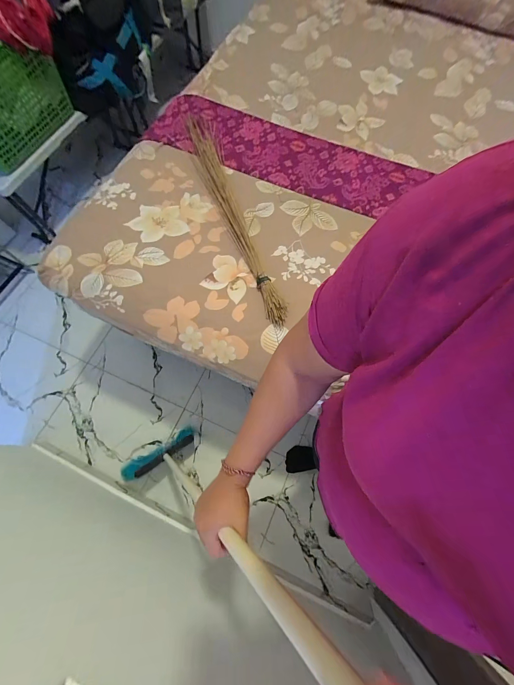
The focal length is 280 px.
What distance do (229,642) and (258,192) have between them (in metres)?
1.098

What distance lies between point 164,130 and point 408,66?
92.2cm

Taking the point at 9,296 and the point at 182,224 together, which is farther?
the point at 9,296

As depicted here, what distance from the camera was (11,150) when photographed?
105.0cm

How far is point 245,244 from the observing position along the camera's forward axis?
2.482 ft

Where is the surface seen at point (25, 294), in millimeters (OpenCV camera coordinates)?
(-1101, -227, 1351)

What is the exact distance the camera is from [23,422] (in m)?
1.152

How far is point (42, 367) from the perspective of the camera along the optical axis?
1247 millimetres

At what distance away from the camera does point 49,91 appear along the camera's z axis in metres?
1.066

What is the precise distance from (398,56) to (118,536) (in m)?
1.875

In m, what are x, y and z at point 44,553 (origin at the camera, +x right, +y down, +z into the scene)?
(-0.508, 0.504, 0.678)

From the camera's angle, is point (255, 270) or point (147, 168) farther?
point (147, 168)

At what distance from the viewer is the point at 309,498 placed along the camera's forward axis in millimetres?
1090

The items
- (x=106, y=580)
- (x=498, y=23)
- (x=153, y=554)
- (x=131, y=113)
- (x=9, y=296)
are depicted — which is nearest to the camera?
(x=106, y=580)

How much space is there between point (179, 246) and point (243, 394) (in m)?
0.681

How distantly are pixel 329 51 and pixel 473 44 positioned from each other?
20.18 inches

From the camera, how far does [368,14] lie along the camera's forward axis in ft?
3.653

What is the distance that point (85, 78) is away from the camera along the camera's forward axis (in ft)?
4.079

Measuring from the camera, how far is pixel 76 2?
95.7cm

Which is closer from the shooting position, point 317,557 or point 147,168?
point 147,168

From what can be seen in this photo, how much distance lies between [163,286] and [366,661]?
1208mm

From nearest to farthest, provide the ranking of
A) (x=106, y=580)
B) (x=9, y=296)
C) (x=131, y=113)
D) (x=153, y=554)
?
(x=106, y=580) → (x=153, y=554) → (x=9, y=296) → (x=131, y=113)

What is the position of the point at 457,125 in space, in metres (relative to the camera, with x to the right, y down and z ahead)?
(0.662, -0.718, 0.938)
